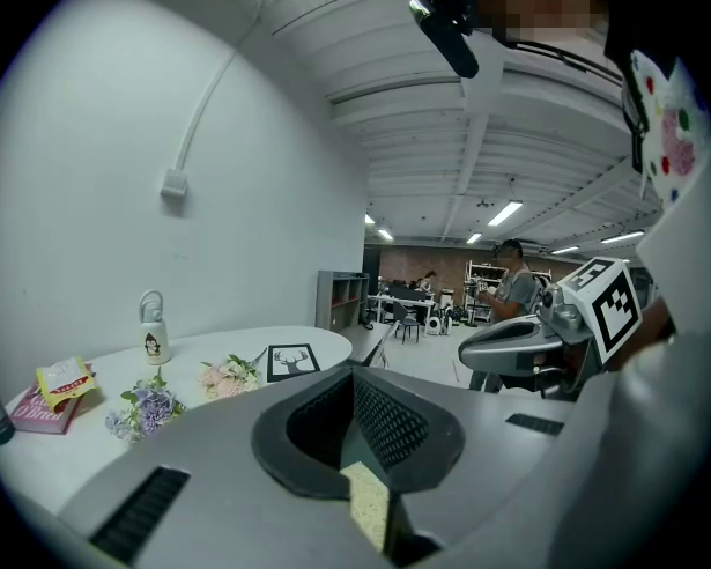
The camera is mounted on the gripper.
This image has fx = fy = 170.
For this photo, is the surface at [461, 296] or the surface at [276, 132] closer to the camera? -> surface at [276, 132]
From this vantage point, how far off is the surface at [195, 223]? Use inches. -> 20
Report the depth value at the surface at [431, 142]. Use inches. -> 61
